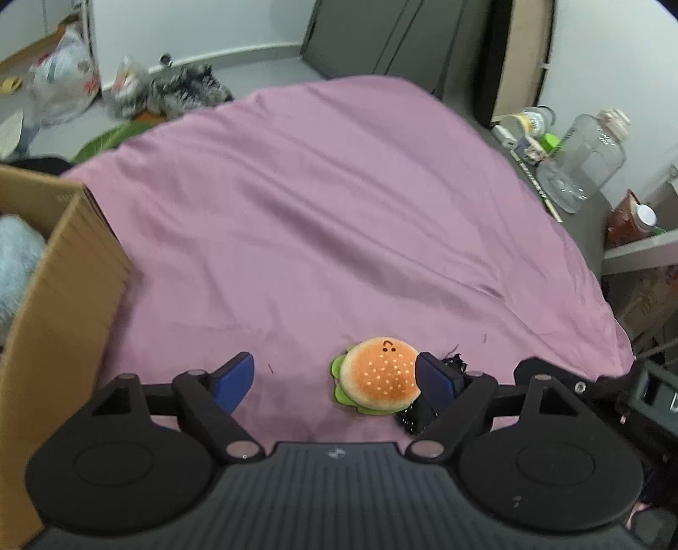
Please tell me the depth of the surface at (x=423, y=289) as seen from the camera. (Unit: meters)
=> 0.237 meters
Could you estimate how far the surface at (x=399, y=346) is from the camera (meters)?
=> 0.196 meters
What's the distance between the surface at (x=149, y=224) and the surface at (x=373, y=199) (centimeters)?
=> 18.5 centimeters
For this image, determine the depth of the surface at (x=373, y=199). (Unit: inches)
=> 10.4 inches
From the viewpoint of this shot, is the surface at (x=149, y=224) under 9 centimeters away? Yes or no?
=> no
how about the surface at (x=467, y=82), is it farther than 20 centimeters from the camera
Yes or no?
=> yes
